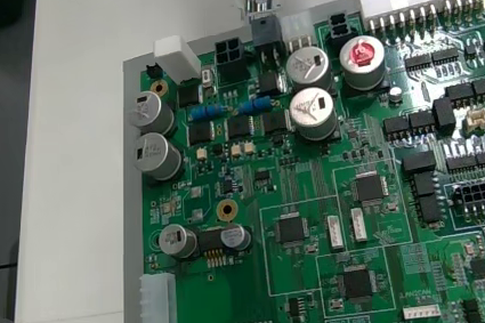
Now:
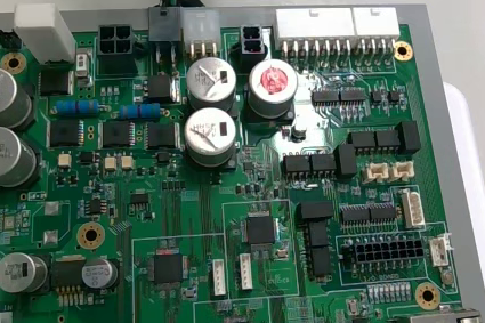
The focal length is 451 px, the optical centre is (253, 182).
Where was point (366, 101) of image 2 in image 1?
[460, 56]
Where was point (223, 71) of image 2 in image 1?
[316, 56]
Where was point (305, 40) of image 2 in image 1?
[390, 15]
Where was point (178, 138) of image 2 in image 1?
[289, 121]
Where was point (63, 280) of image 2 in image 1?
[208, 245]
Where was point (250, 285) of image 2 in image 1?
[364, 237]
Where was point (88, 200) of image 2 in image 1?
[222, 182]
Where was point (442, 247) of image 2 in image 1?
out of view
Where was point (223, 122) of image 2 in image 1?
[321, 97]
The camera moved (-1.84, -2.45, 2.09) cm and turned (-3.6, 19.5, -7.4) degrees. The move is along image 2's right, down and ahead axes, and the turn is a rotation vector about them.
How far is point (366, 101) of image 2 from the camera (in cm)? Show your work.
In image 1: (460, 56)
Lens distortion: small
With the camera's turn undone = (460, 56) rotated by (3.6, -19.5, 7.4) degrees = (311, 54)
Shift in x = 311 − 366 = -55 px
Pixels from centre = 311 − 253 = 58 px
Depth = (focal length × move right − pixels from centre × move ahead) / shift = (451 × (-1.84) − 58 × 2.09) / (-55) = (-829.84 − 121.22) / (-55) = -951.06 / (-55) = 17.3 cm
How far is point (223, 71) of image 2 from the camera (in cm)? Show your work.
In image 1: (316, 56)
Lens distortion: small
With the camera's turn undone = (316, 56) rotated by (3.6, -19.5, 7.4) degrees = (179, 23)
Shift in y = 23 − 71 = -48 px
Pixels from centre = 23 − 182 = -159 px
Depth = (focal length × move down − pixels from centre × move ahead) / shift = (451 × (-2.45) − (-159) × 2.09) / (-48) = (-1104.95 − (-332.31)) / (-48) = -772.64 / (-48) = 16.1 cm
